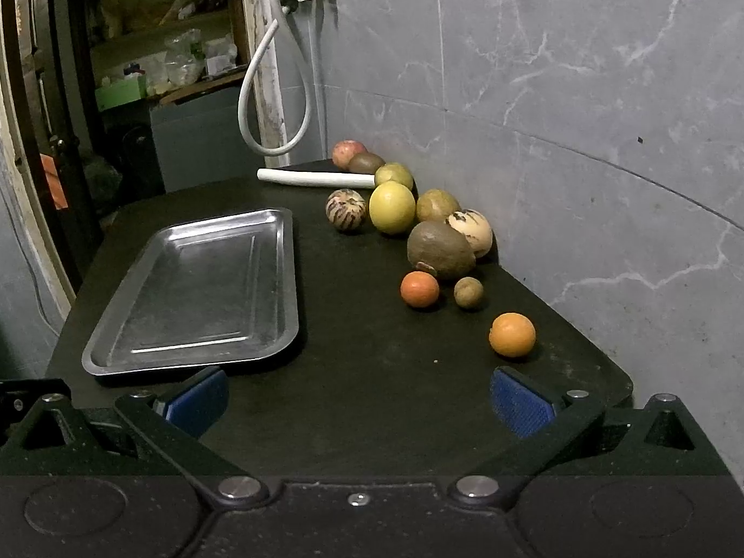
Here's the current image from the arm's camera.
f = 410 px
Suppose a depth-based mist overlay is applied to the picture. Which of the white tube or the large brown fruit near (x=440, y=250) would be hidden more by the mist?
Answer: The white tube
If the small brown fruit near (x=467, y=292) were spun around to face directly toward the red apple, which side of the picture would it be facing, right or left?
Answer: Left
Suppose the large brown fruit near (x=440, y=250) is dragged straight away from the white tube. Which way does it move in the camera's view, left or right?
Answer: Right
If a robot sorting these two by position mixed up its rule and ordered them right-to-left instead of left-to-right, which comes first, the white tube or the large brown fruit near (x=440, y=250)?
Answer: The large brown fruit
